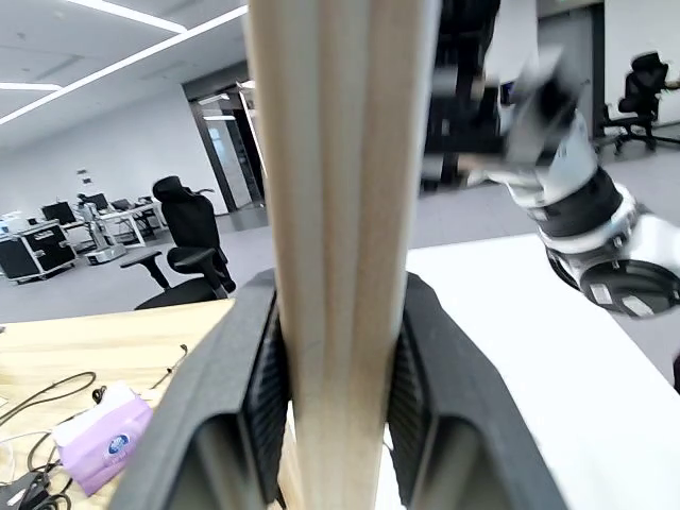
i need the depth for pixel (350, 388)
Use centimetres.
around 7.0 cm
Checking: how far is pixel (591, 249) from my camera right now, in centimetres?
around 27.1 cm
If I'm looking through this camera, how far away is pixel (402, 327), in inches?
around 2.6 in
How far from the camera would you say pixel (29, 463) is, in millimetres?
around 551 mm
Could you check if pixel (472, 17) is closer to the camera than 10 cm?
no
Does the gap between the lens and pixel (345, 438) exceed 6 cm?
yes
